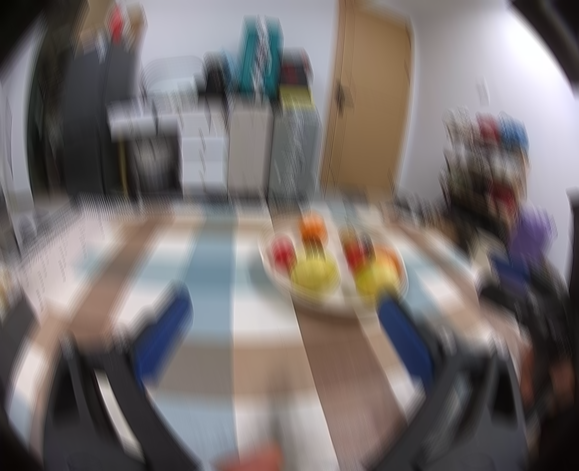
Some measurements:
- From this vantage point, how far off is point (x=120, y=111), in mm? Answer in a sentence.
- I'd estimate 1139 mm.
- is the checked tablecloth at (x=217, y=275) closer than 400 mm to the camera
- yes
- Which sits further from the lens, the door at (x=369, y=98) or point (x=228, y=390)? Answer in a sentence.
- The door at (x=369, y=98) is deeper.
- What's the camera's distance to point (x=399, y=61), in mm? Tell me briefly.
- Roughly 1629 mm.
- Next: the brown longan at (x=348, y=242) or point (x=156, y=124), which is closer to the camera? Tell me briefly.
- The brown longan at (x=348, y=242).
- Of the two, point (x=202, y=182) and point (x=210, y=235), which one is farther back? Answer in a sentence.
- Point (x=202, y=182), it's more distant.
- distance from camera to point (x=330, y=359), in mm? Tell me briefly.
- Depth: 170 mm.
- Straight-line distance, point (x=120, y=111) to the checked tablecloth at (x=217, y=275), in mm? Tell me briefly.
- About 1681 mm, straight-line.
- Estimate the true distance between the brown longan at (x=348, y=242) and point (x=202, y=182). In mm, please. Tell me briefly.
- About 1456 mm.
